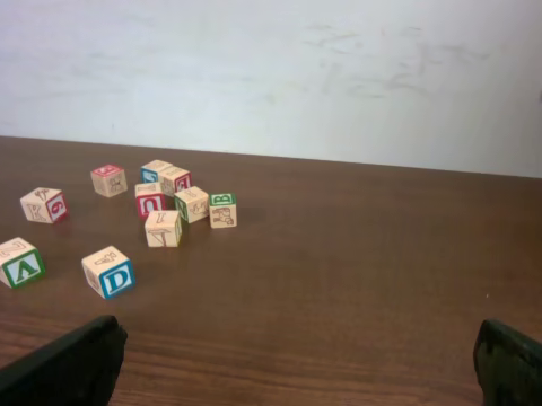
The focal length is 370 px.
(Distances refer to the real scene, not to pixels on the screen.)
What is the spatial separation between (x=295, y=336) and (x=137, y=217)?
0.257 meters

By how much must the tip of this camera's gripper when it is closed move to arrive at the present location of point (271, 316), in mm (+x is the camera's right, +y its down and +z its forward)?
(-6, 65, 227)

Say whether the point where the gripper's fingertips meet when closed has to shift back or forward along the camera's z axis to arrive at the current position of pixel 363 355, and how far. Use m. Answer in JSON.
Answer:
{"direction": "forward", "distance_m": 0.191}

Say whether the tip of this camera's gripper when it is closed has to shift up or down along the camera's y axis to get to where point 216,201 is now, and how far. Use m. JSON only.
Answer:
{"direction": "up", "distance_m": 0.037}

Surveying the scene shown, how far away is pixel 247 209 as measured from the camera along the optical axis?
48.0 centimetres

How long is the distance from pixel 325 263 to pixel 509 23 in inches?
16.90

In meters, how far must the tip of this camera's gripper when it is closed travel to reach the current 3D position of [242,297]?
0.255

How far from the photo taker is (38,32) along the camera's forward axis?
580mm

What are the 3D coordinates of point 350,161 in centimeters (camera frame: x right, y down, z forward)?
(13.8, -7.1, 62.2)

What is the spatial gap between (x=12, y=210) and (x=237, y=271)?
0.301m

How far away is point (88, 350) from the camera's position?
83mm

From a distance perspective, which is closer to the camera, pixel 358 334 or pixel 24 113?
pixel 358 334

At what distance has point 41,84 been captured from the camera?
62.2cm

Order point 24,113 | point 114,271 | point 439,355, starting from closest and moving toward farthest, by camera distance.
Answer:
point 439,355
point 114,271
point 24,113

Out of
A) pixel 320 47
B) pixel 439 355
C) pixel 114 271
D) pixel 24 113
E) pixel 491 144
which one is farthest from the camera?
pixel 24 113

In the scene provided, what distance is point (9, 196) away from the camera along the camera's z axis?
1.615 feet

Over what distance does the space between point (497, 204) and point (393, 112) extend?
208 mm

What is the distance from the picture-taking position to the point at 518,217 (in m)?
0.479

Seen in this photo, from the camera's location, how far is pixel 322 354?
28.7 centimetres

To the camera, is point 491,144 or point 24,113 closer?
point 491,144

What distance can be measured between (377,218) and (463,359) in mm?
213

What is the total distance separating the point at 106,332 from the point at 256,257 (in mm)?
304

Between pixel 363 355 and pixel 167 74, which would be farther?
pixel 167 74

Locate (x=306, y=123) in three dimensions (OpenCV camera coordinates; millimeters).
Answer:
(59, -130, 598)

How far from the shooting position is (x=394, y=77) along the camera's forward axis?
54.1 centimetres

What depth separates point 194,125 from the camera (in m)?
0.624

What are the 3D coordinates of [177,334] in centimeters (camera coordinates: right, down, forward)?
(-7.5, 10.7, 30.4)
